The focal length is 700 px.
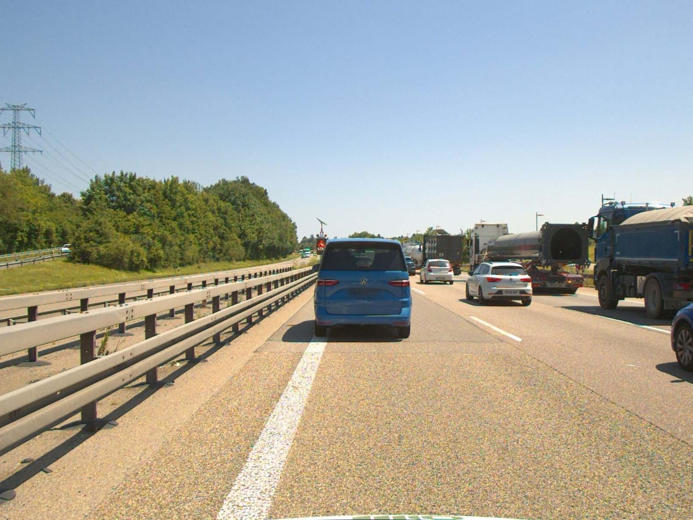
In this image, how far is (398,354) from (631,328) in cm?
711

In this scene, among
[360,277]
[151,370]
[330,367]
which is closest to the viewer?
[151,370]

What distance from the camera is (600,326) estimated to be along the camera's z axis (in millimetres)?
16080

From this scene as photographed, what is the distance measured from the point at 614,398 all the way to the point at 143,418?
16.3 ft

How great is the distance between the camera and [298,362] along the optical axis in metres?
10.3

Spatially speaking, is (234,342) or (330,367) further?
(234,342)

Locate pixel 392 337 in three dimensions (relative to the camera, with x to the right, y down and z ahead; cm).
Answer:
(88, 143, 1344)

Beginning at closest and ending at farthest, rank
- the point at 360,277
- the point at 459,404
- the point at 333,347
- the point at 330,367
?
the point at 459,404 < the point at 330,367 < the point at 333,347 < the point at 360,277

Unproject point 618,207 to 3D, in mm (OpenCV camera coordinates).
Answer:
(8673, -1584, 22046)

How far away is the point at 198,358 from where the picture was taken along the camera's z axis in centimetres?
1031

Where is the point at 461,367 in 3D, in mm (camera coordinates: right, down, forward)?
(1639, 1454, 9908)

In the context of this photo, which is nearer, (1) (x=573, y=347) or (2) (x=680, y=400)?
(2) (x=680, y=400)

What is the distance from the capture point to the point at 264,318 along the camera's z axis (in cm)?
1799

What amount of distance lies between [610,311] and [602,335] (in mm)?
7051

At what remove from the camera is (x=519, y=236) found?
123 ft

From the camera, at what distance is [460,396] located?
25.6 feet

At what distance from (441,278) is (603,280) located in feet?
64.7

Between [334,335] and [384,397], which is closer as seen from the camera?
[384,397]

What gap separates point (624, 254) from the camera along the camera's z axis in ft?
68.1

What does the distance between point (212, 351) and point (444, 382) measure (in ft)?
14.8

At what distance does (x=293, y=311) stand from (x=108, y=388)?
14.3 meters

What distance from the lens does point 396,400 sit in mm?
7604

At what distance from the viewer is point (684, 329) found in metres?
9.88
